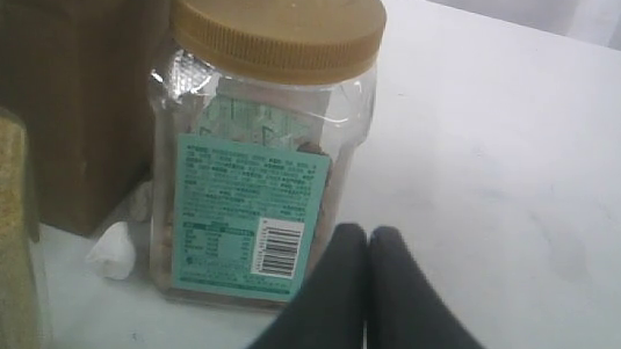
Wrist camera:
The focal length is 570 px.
[INFO] the small white crumpled scrap @ [116, 251] depth along approach from the fingertips (cm): 14.9
[INFO] lateral gap from the gripper to the gold-lidded jar @ [267, 118] (cm; count right as positive): -4.0
[INFO] the small white crumpled scrap @ [116, 251] horizontal side vs hand: left
[INFO] fingertip approach offset of the gold-lidded jar @ [267, 118] (cm): 11.7
